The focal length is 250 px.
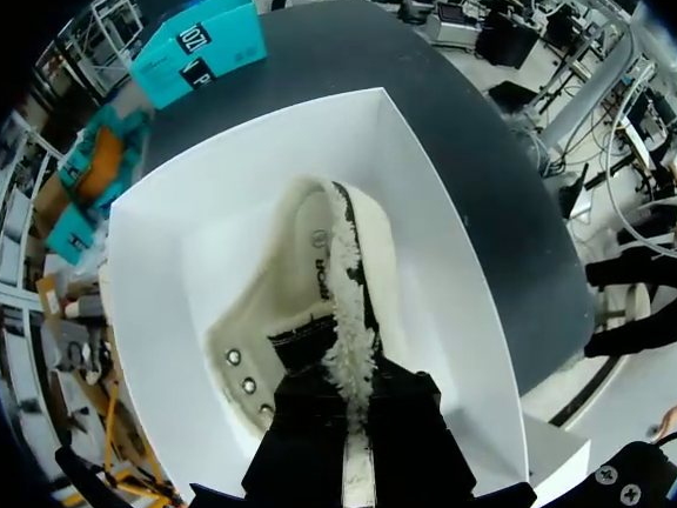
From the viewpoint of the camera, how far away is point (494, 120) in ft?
1.171

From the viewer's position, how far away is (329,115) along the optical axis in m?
0.196

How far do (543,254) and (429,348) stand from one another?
243 millimetres

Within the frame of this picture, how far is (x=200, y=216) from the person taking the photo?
0.911ft

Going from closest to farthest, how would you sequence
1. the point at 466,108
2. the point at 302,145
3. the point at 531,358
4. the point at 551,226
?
the point at 302,145 → the point at 531,358 → the point at 551,226 → the point at 466,108

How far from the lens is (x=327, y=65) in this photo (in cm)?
39.3

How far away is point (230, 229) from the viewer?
30.2 cm

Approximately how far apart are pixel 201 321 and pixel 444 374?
0.306 meters

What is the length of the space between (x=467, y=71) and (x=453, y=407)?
2.233 meters

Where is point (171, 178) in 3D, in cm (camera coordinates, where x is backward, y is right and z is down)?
(-19.5, -16.5, -7.5)

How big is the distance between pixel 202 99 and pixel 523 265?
65.2 cm

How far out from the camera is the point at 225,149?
0.636 ft

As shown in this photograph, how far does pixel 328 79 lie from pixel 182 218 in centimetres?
34.6

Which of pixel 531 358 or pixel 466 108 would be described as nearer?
pixel 531 358

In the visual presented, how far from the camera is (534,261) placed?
288 mm

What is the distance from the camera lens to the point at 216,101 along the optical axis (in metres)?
0.377

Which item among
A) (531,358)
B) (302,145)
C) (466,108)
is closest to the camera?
(302,145)

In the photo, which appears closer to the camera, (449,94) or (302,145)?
(302,145)

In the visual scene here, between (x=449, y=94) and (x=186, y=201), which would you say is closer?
(x=186, y=201)

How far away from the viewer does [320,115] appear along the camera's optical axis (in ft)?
0.636

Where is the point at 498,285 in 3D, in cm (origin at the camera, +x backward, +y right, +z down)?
(-28.1, 21.3, 4.0)

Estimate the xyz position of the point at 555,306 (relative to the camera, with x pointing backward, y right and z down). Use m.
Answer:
(-0.270, 0.335, 0.079)

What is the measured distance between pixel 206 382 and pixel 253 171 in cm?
25.8
